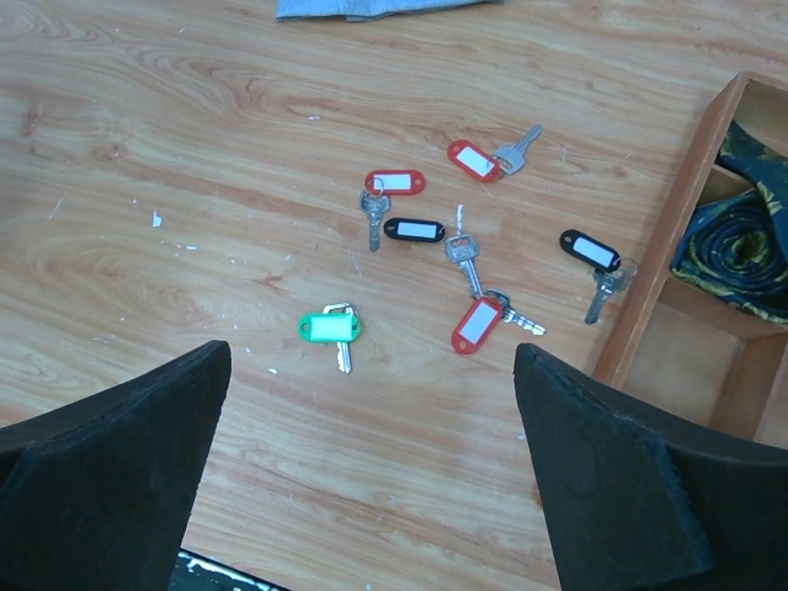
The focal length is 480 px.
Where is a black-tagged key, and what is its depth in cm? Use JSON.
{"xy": [400, 228], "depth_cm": 37.8}
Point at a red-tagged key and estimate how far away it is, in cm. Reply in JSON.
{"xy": [469, 156], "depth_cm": 39.1}
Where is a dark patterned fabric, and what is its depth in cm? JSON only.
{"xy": [731, 253], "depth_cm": 32.5}
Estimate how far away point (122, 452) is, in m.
0.091
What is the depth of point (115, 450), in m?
0.088
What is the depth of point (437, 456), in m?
0.341
